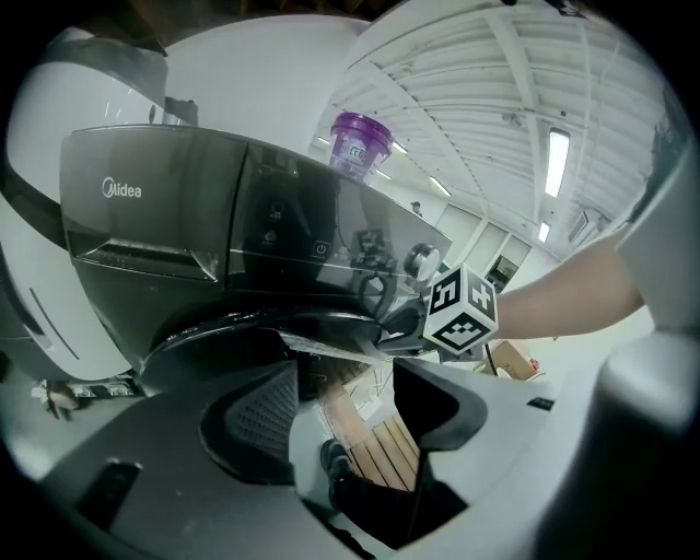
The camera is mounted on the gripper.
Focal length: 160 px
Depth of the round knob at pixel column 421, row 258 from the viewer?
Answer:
256 millimeters
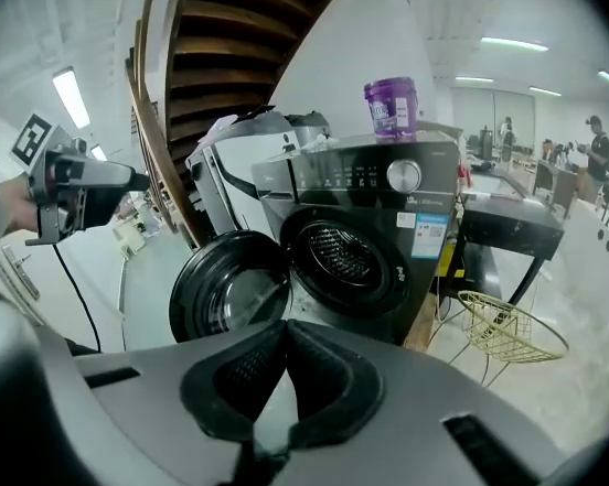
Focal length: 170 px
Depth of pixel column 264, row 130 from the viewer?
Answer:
728 millimeters
